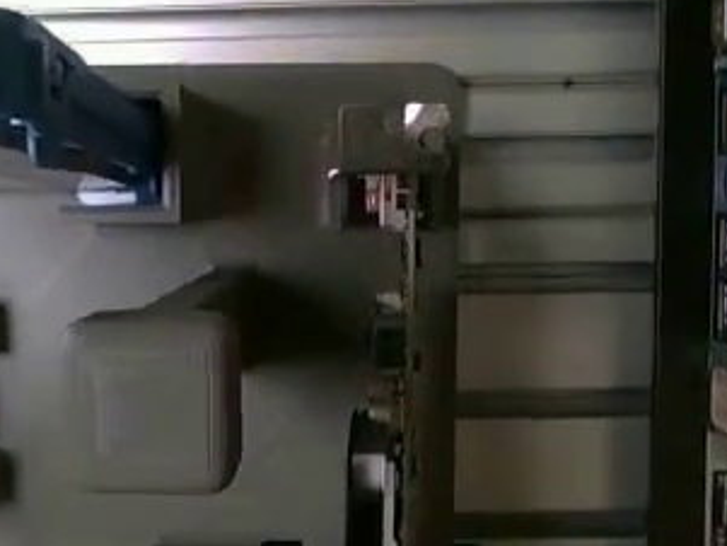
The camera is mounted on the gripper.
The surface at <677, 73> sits 28cm from the camera.
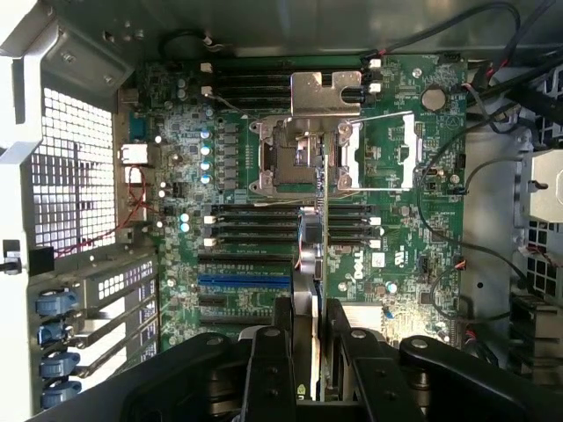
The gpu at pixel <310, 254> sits 15cm from the camera.
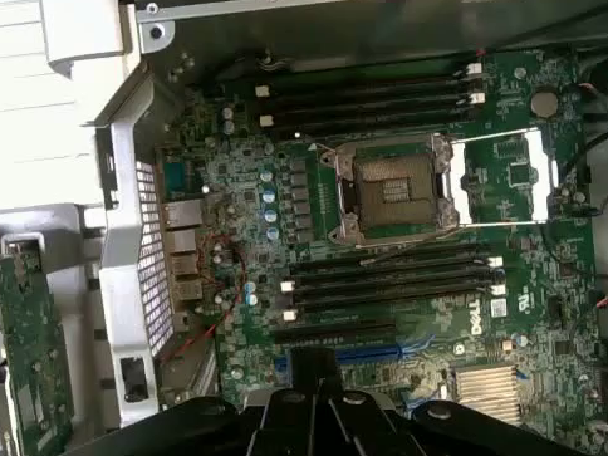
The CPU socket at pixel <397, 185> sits 36cm from the camera.
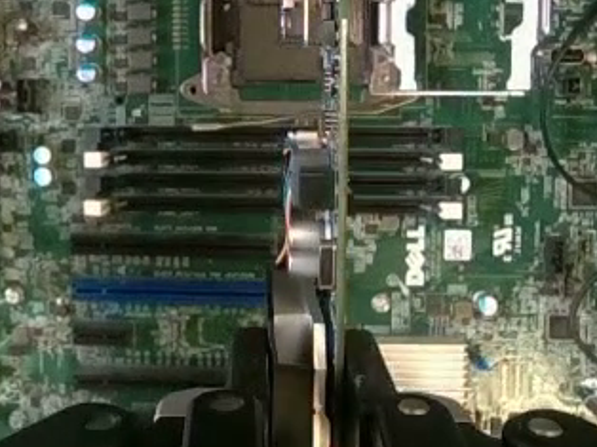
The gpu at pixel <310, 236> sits 15cm from the camera.
